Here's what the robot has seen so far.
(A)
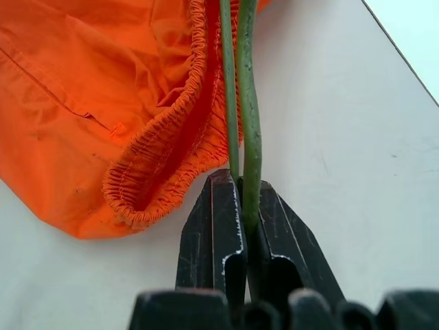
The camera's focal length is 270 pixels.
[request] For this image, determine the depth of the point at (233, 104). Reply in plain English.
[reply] Maybe 8.6 cm.
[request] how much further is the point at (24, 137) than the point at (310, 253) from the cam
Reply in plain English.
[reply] It's 8.3 cm farther away.
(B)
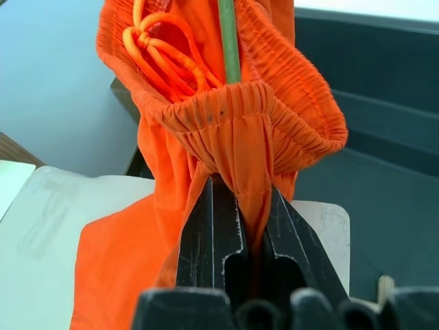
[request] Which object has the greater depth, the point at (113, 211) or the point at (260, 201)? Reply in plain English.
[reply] The point at (113, 211) is further away.
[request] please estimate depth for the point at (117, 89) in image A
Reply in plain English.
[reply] Around 15.2 cm.
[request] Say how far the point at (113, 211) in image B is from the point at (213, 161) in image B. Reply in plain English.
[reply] Approximately 31.4 cm.
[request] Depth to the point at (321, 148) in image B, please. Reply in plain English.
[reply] It's roughly 8.7 cm from the lens.
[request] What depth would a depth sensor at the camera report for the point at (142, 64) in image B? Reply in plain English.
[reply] Close to 10.8 cm.
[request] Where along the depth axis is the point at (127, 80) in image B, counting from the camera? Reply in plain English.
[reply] Around 9.1 cm.
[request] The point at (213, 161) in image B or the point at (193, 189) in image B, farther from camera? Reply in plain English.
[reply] The farther one is the point at (193, 189) in image B.
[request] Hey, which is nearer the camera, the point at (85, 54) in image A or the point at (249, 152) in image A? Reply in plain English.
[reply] It's the point at (249, 152) in image A.
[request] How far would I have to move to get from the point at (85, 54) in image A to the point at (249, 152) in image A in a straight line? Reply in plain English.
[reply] The distance is about 14.0 cm.
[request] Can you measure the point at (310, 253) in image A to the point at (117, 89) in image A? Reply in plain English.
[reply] approx 13.5 cm
